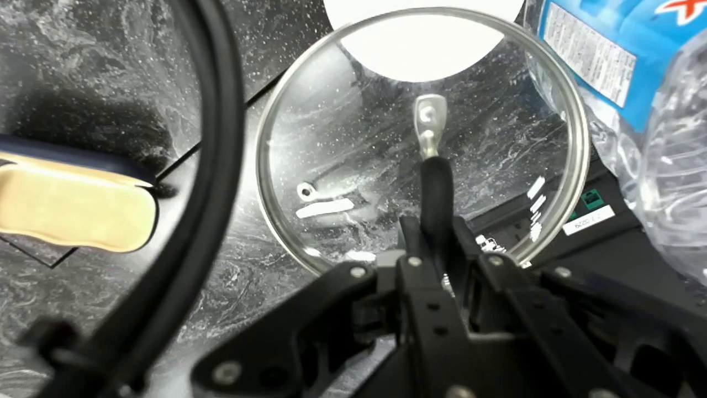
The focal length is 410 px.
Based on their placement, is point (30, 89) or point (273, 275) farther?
point (273, 275)

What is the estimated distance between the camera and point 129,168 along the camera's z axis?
334mm

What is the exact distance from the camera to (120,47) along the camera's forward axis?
312 mm

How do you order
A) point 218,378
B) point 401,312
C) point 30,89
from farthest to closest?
point 30,89 → point 401,312 → point 218,378

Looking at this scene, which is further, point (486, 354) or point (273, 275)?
point (273, 275)

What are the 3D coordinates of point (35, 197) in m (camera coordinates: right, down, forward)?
(-0.304, -0.002, 0.384)

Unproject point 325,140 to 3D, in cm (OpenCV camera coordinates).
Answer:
(-1.6, -3.0, 20.6)

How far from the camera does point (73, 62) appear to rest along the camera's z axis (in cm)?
32.1

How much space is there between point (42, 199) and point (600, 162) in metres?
0.514

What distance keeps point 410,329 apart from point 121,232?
37.5 centimetres

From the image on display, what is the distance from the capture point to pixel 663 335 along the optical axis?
96mm

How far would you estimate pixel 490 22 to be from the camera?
0.176m

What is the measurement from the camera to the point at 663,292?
432 millimetres

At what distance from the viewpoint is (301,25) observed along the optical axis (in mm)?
296

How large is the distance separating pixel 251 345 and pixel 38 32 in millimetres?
346

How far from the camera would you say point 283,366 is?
86 mm

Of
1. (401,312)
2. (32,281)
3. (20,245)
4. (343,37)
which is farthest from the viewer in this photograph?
(32,281)

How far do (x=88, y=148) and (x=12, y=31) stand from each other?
103mm

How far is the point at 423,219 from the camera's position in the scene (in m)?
0.156

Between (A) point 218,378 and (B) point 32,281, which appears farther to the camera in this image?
(B) point 32,281

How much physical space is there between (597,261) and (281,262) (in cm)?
33.3

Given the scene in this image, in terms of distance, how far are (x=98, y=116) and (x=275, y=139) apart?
0.238 metres

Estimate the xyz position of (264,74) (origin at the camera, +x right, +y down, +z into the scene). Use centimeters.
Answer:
(-7.2, -9.9, 31.9)
